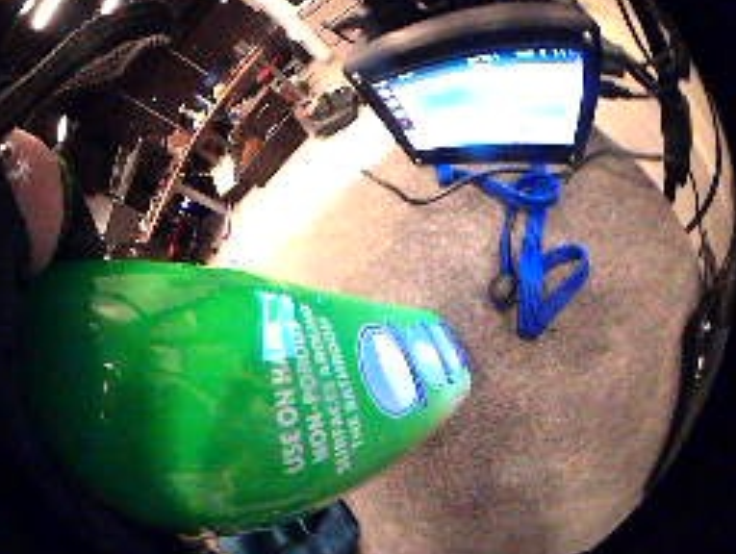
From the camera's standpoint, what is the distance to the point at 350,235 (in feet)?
0.625

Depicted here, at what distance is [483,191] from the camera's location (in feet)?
0.440

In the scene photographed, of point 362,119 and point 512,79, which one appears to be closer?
point 512,79

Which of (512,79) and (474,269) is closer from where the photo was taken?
(512,79)

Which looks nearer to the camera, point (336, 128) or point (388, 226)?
point (388, 226)

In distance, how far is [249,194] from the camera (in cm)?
162.3

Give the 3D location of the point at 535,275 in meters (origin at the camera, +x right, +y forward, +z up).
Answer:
(0.081, 0.092, -0.002)

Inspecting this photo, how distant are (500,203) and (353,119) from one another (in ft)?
4.145

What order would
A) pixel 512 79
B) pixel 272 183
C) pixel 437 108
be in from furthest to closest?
pixel 272 183, pixel 437 108, pixel 512 79

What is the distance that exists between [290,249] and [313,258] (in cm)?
4.1

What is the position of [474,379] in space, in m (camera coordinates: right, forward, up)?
(0.062, 0.115, -0.060)

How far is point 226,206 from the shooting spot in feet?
5.602

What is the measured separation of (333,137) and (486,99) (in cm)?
128.9

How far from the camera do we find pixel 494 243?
12.6 cm

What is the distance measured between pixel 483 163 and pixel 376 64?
0.102 m

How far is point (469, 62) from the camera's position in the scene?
0.063 meters

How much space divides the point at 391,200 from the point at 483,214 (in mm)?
76

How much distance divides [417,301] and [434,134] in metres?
0.112

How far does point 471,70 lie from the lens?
2.64 inches

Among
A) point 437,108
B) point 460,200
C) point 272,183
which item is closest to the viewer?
point 437,108

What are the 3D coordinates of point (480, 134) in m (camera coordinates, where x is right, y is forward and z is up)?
(0.072, 0.109, 0.084)

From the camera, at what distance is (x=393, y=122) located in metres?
0.119

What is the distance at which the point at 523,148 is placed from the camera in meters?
0.107
